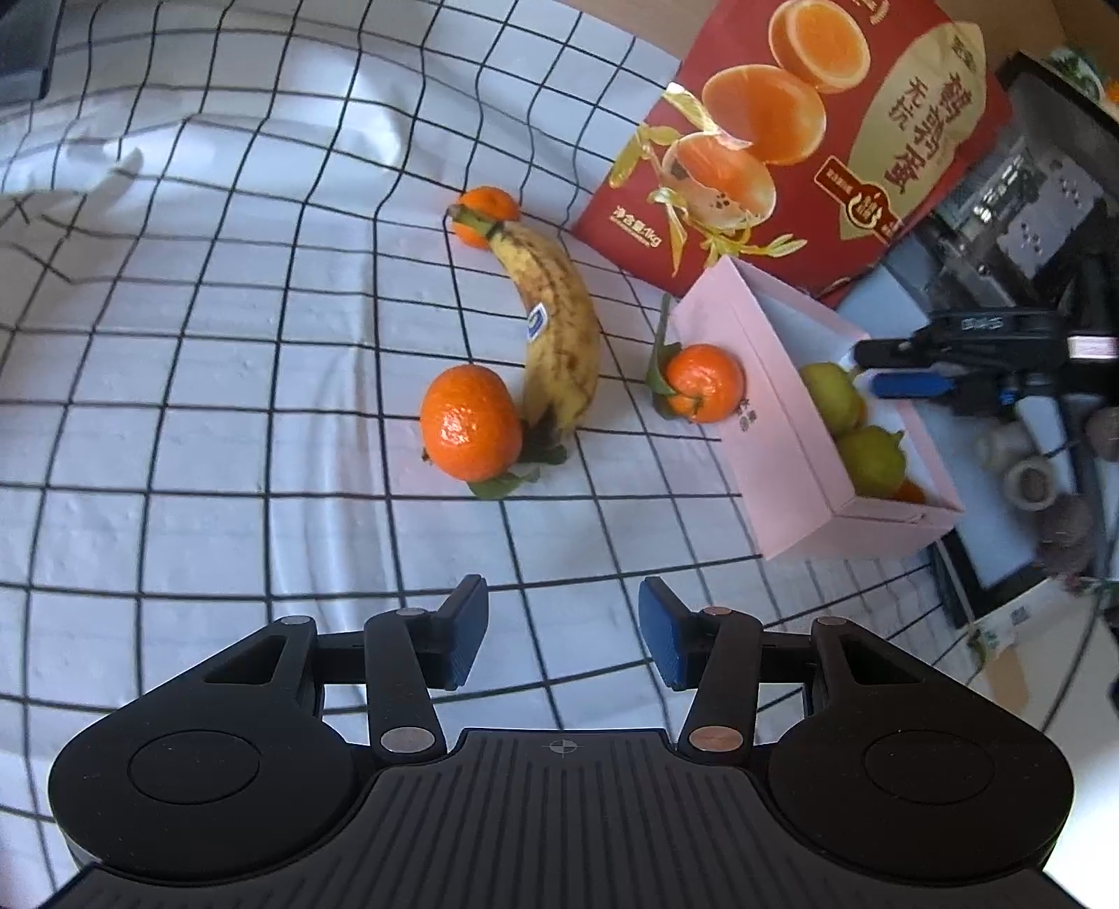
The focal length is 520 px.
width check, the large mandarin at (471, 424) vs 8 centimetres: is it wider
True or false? False.
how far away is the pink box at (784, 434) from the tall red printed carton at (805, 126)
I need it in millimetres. Approx. 219 millimetres.
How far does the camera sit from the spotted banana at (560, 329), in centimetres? Approx. 24.6 centimetres.
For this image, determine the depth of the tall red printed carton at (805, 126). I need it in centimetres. Approx. 27.5 centimetres.
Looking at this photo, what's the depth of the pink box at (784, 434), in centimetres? Approx. 26.7 centimetres.
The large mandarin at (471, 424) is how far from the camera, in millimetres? Approx. 183 millimetres.
